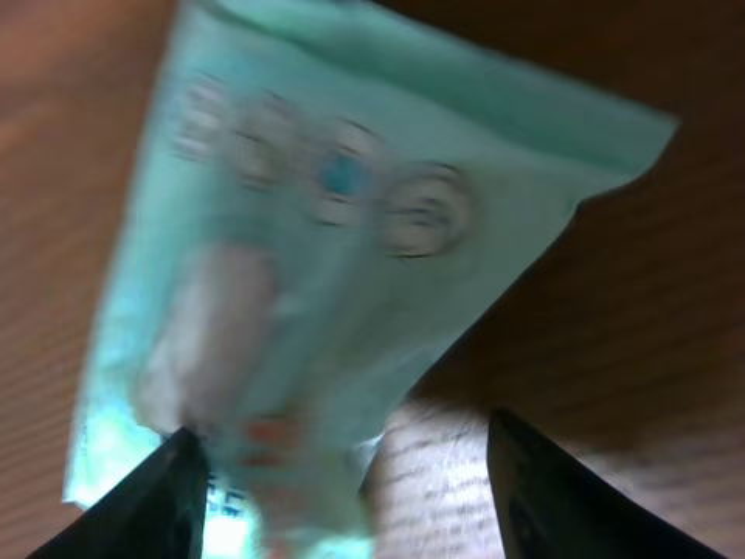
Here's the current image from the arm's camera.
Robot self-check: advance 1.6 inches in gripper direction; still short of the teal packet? No
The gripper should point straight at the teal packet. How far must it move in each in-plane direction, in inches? 0.3 inches right, 2.1 inches up
